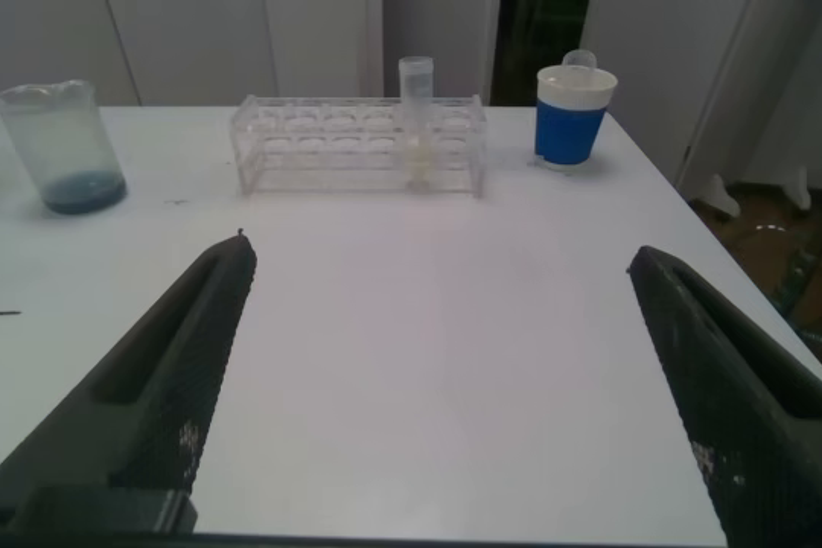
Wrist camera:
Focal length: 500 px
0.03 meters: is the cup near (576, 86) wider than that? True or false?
True

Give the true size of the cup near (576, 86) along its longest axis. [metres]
~0.12 meters

